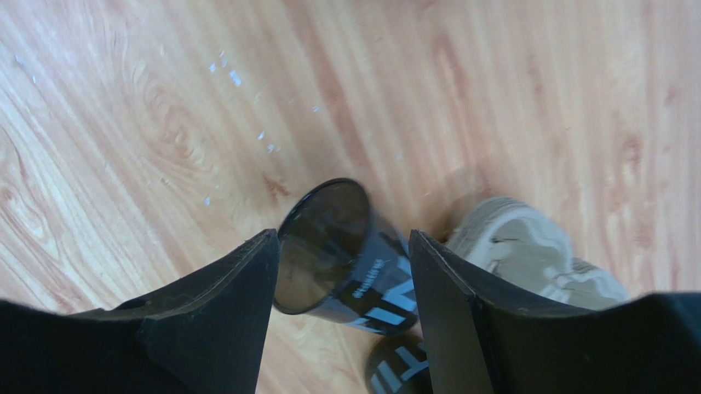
(1) How far from the black takeout coffee cup near [354, 271] is the spot at [298, 109]?
Solution: approximately 11.6 centimeters
(2) Depth reading at the black takeout coffee cup near [354, 271]?
Solution: approximately 17.9 centimeters
(3) Q: distance between the spot at [495, 301] and the spot at [221, 317]?
Solution: approximately 6.1 centimeters
(4) What's nearer the camera in this picture, the spot at [298, 109] or the spot at [221, 317]?
Solution: the spot at [221, 317]
(5) Estimate the camera's range to the spot at [506, 206].
Solution: approximately 24.3 centimeters
(6) Which one is more in the foreground, the spot at [495, 301] or the spot at [452, 144]?
Solution: the spot at [495, 301]
(7) Tell me the distance from the camera to the spot at [305, 58].
Solution: approximately 22.9 centimeters
